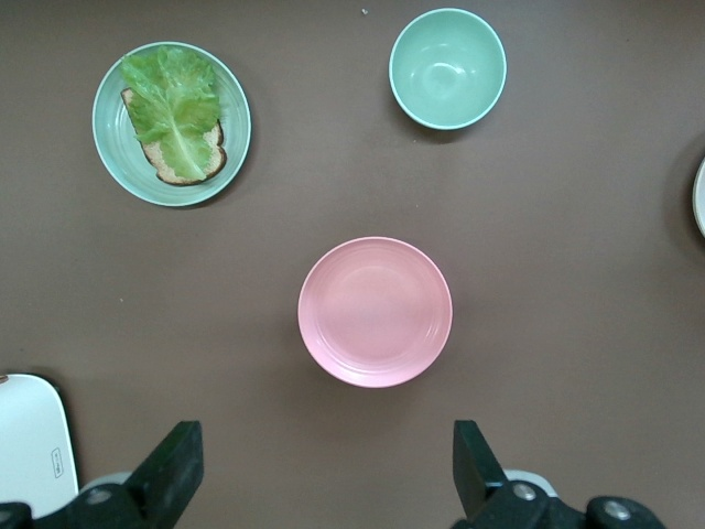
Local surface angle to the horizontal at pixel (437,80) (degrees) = 3°
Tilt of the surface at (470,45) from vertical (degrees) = 60°
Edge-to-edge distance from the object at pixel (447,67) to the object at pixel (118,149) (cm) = 18 cm
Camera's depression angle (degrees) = 85°
